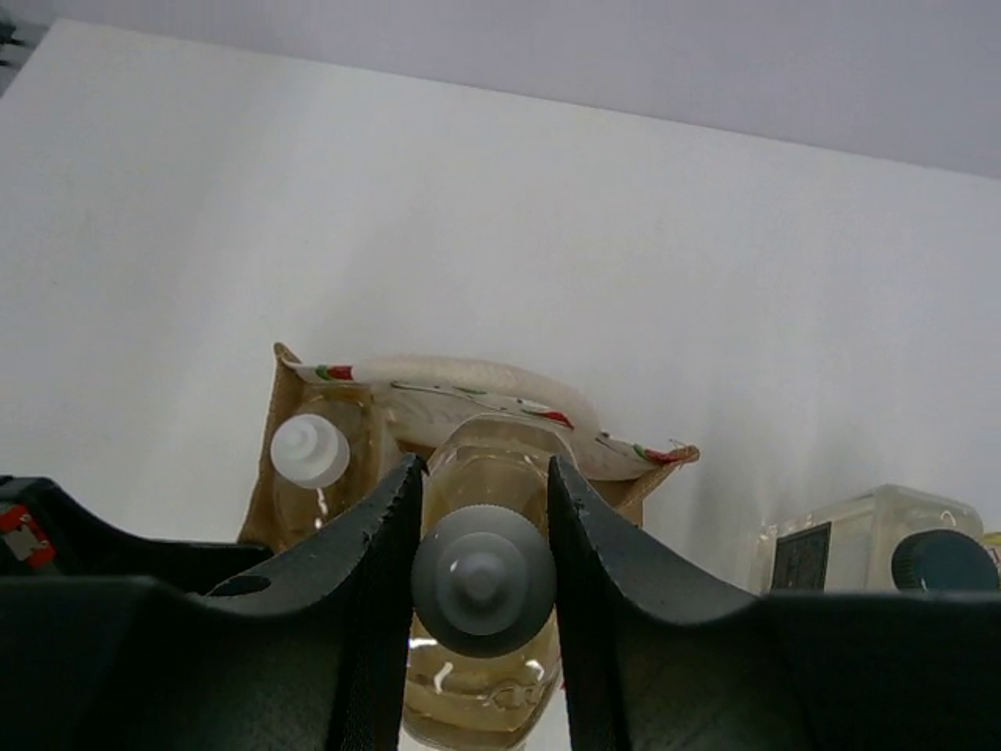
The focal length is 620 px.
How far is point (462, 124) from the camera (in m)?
0.566
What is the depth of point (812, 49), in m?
0.459
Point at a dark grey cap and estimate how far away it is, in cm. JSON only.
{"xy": [485, 570], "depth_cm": 10.9}
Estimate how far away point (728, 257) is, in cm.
50.6
